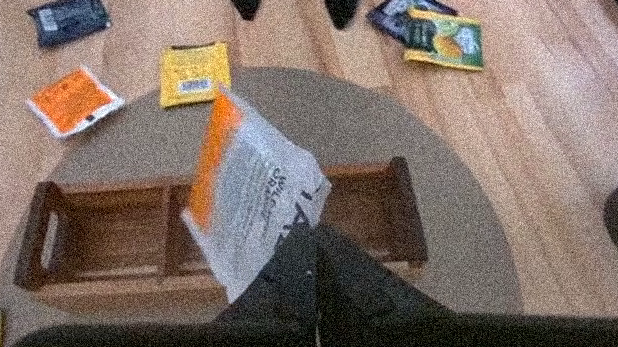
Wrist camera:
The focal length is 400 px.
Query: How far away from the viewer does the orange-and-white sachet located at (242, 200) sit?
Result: ~5.4 in
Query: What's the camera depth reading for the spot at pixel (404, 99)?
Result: ~14.5 in
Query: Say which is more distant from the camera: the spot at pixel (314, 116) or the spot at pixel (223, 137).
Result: the spot at pixel (314, 116)
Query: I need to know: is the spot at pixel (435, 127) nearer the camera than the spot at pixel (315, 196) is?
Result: no
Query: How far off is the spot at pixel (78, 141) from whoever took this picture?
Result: ~13.3 in
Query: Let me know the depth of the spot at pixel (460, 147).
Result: ~13.6 in
